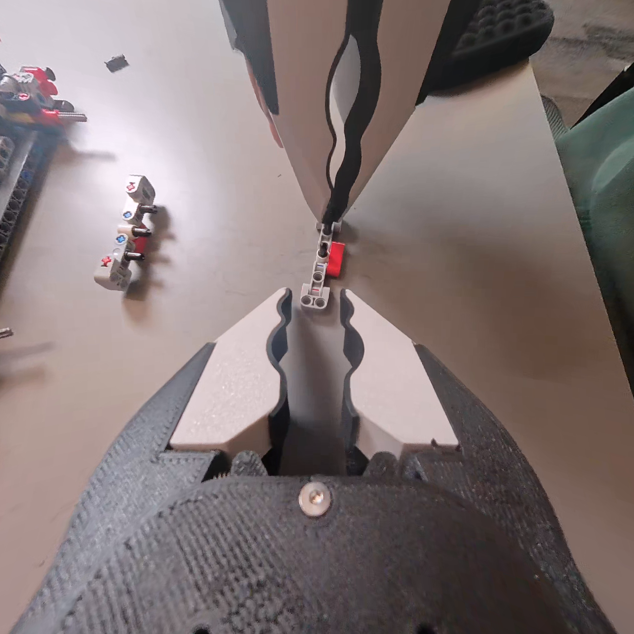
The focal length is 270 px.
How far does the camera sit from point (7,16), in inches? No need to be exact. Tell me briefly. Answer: The camera is separated from point (7,16) by 9 in.
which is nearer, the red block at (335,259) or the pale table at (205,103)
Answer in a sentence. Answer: Between the red block at (335,259) and the pale table at (205,103), the one that comes first in depth is the red block.
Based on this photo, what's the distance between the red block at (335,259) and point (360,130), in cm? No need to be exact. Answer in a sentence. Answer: Between the red block at (335,259) and point (360,130), the distance is 7 cm.
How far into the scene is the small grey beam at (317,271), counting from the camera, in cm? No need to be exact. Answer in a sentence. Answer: The camera sees the small grey beam at (317,271) at a depth of 16 cm.
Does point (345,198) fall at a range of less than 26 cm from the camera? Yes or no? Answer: Yes.
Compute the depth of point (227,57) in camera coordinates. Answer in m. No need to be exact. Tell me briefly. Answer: From the lens, point (227,57) is about 0.23 m away.
